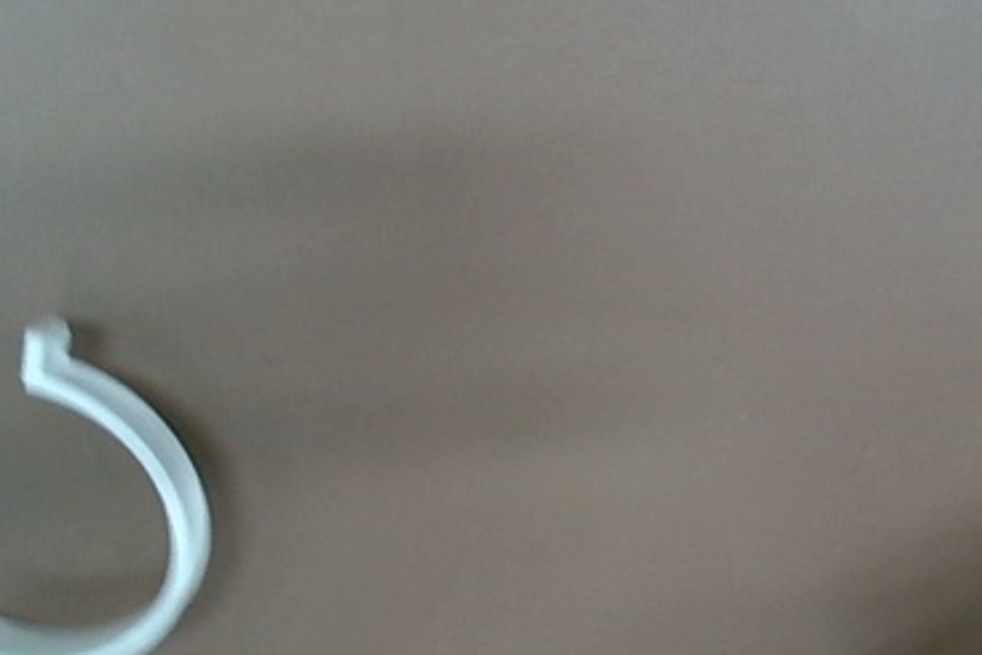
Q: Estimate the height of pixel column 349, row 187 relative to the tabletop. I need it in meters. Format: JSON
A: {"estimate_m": 0.000}
